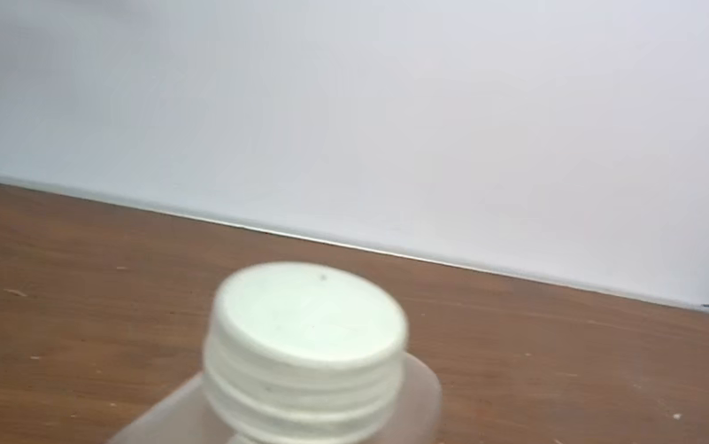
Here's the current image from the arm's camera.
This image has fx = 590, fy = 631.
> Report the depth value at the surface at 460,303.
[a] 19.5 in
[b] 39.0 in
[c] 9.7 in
a
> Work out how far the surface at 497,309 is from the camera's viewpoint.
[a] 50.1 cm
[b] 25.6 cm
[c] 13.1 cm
a
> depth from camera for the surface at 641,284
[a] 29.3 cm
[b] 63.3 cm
b
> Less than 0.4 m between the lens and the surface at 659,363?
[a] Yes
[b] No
b
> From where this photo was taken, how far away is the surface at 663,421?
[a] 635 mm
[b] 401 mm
b
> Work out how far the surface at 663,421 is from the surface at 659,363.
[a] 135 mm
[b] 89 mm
b
